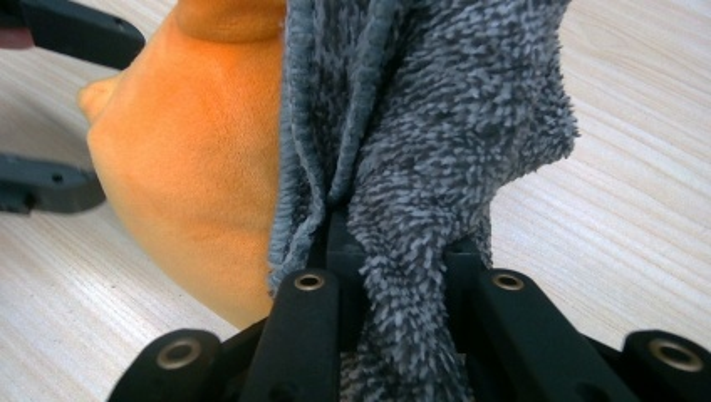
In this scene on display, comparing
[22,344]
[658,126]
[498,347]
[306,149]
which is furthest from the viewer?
[658,126]

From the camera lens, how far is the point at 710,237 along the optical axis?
0.189 meters

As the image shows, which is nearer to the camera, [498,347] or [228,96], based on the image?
[498,347]

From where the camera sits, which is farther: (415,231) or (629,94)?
(629,94)

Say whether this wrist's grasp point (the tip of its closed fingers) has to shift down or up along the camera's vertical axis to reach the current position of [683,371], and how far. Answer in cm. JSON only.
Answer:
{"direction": "down", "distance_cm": 1.7}

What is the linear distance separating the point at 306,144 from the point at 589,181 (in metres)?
0.179

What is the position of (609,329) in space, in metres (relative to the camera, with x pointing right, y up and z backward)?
(0.124, -0.062, -0.175)

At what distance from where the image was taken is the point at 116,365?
168 mm

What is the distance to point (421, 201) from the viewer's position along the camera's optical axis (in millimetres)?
76

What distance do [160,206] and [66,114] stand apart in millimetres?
153

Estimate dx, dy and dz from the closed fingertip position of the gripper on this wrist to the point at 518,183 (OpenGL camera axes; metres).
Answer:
(0.080, 0.018, -0.084)

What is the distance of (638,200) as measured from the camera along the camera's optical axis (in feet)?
0.638

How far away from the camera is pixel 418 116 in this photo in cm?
7.6

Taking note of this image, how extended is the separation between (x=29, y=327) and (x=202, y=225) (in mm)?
148

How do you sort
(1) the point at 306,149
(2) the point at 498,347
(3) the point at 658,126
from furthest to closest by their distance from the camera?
(3) the point at 658,126 > (1) the point at 306,149 > (2) the point at 498,347

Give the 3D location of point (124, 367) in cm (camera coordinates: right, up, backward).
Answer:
(-10.6, -7.7, -16.8)

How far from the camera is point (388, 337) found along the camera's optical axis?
0.229 ft

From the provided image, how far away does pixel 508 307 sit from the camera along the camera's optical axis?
65 mm

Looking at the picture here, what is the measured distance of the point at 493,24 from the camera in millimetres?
70

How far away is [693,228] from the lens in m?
0.190

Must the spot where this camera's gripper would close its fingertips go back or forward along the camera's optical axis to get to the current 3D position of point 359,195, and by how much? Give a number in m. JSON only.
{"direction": "back", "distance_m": 0.029}

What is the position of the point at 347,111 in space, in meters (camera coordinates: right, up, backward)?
(-0.001, 0.021, -0.083)

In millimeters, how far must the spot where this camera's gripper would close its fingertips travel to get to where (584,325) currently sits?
131

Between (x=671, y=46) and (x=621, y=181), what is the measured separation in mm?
103

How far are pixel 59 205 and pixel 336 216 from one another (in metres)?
0.130

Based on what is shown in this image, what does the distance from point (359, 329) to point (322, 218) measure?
2.9 centimetres

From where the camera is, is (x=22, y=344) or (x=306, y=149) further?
(x=22, y=344)
